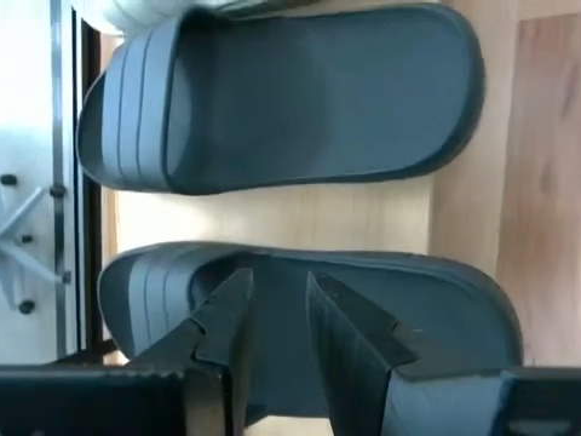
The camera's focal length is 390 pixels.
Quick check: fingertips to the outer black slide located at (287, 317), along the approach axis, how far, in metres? about 0.07 m
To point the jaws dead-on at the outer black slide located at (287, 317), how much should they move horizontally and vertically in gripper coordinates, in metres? 0.01 m to the right, then 0.06 m down
